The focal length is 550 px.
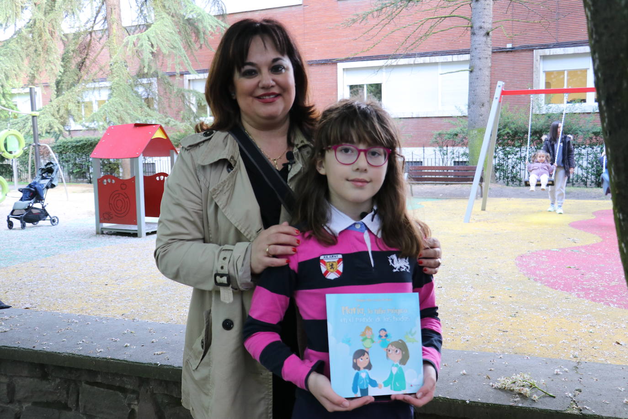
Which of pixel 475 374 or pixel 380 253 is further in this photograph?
pixel 475 374

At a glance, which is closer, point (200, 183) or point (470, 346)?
point (200, 183)

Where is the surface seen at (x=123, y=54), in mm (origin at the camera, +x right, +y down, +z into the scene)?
(-5975, -4845, 17094)

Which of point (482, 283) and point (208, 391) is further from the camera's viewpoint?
point (482, 283)

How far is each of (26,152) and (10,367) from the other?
2451 centimetres

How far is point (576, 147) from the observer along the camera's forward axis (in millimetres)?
16781

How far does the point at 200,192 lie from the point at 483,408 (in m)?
1.30

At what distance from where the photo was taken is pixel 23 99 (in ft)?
90.8

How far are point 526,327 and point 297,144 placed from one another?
2.90 m

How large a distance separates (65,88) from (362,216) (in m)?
20.3

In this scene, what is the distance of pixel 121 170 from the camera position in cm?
1834

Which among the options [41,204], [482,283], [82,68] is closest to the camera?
[482,283]

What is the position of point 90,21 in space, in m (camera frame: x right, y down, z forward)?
(-7.76, -6.51, 18.94)

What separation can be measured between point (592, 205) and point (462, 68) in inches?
395

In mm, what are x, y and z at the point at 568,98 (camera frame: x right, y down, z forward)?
(8977, -3928, 19266)

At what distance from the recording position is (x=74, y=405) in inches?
104

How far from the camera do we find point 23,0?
1733 cm

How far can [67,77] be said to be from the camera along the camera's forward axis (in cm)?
1933

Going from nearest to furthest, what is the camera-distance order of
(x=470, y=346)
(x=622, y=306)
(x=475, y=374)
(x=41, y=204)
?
1. (x=475, y=374)
2. (x=470, y=346)
3. (x=622, y=306)
4. (x=41, y=204)

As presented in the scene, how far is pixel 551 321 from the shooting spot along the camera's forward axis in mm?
4156

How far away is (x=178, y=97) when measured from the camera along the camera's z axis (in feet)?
63.9

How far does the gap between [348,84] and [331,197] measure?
69.7 ft

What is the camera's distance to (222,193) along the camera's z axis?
1706 millimetres
